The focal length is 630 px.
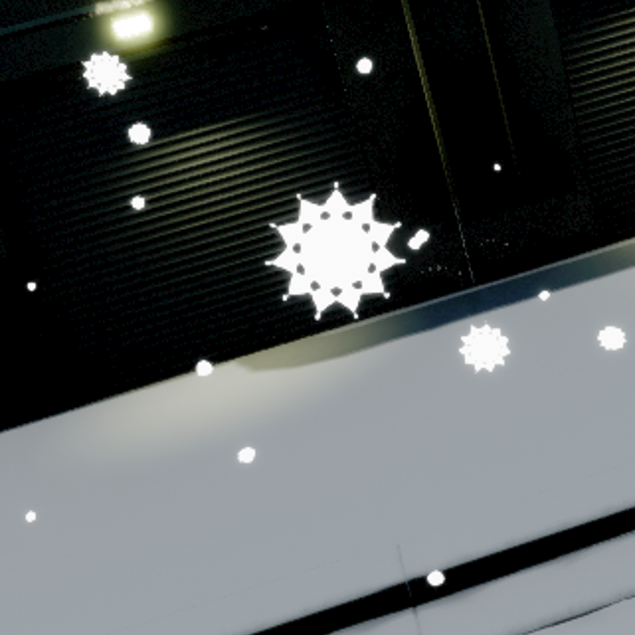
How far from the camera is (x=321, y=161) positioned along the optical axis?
8940mm

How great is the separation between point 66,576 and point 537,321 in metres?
5.08

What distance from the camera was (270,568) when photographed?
178 inches

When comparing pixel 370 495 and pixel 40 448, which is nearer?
pixel 370 495

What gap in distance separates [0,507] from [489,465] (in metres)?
5.00

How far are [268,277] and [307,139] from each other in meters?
2.09

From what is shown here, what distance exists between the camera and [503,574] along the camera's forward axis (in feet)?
13.0

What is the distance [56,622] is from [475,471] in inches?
121

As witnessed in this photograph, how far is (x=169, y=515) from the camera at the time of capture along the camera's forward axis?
18.7ft

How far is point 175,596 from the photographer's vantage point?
4602 millimetres

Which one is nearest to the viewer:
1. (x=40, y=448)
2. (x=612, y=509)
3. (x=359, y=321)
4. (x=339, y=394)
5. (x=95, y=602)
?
(x=612, y=509)

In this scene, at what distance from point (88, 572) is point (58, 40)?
639 centimetres

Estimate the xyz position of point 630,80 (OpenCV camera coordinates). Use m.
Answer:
(4.64, -3.52, 8.59)

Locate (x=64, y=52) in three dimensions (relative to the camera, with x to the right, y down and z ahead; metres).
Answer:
(-3.19, -3.44, 8.23)

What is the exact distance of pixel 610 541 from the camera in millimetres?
3904

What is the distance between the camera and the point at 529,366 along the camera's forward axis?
601cm

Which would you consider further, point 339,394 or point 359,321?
point 359,321

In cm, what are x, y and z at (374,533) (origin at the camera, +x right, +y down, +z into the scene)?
(42, 144, 448)

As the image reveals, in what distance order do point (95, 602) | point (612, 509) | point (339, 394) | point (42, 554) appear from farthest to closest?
point (339, 394)
point (42, 554)
point (95, 602)
point (612, 509)

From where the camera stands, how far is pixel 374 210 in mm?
9139

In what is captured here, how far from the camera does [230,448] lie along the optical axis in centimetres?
652

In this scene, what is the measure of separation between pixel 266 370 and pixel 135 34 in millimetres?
4602
